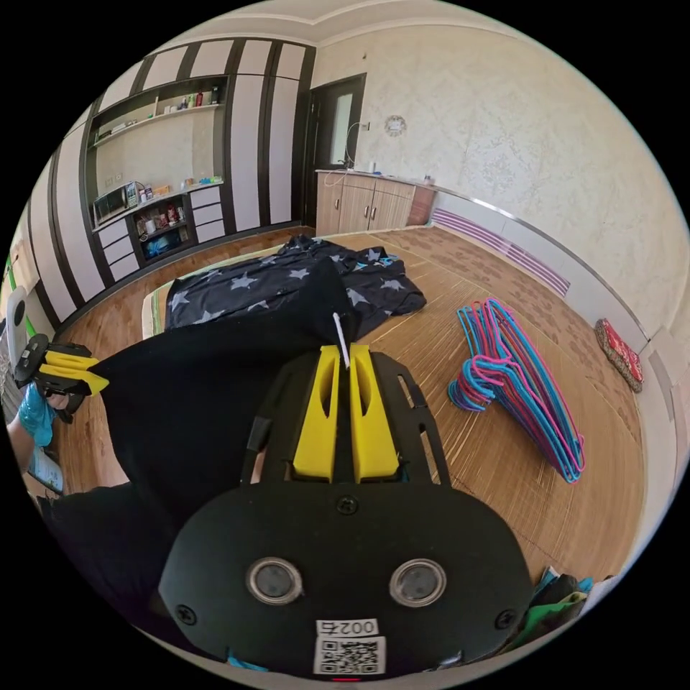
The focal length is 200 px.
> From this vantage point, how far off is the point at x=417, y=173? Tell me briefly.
Somewhere near 147 cm.
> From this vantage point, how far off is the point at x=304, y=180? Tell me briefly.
Somewhere near 254 cm.
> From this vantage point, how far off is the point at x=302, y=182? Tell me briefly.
Somewhere near 254 cm.
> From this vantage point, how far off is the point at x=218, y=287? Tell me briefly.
Somewhere near 54 cm.
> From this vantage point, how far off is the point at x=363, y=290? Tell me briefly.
Somewhere near 57 cm.
